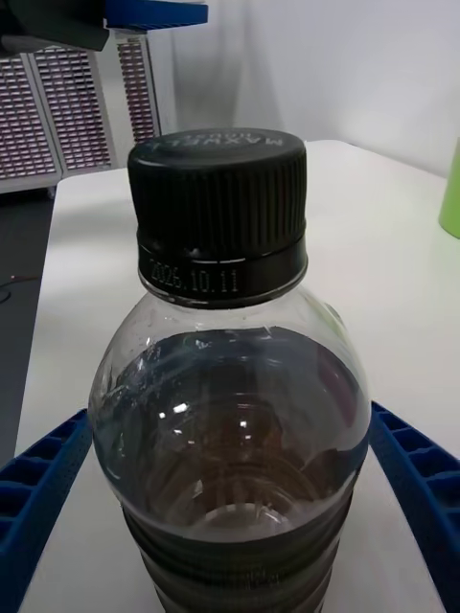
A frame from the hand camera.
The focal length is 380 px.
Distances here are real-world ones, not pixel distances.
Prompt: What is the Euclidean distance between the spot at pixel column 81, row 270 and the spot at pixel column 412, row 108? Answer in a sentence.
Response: The spot at pixel column 81, row 270 and the spot at pixel column 412, row 108 sit about 24 inches from each other.

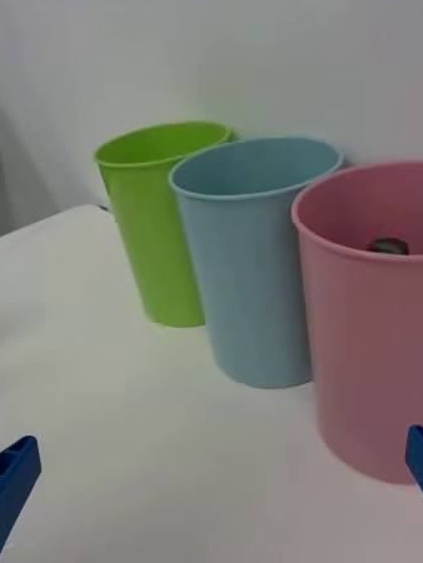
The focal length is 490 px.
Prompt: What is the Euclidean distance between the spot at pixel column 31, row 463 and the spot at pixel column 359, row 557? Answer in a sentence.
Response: The spot at pixel column 31, row 463 and the spot at pixel column 359, row 557 sit about 12 inches from each other.

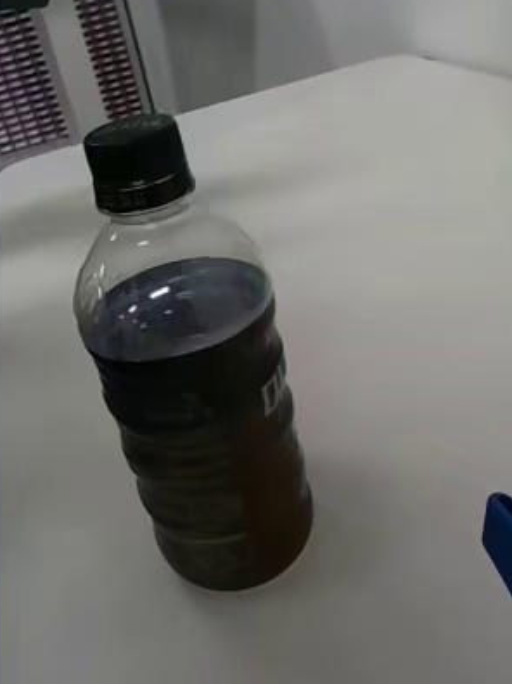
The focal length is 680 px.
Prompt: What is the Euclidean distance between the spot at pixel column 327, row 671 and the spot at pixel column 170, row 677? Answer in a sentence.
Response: The spot at pixel column 327, row 671 and the spot at pixel column 170, row 677 sit about 2 inches from each other.

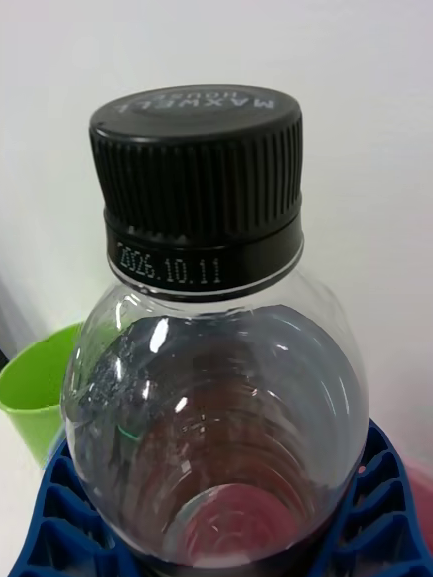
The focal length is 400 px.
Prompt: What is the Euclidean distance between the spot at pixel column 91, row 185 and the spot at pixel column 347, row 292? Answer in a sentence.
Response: The spot at pixel column 91, row 185 and the spot at pixel column 347, row 292 sit about 12 inches from each other.

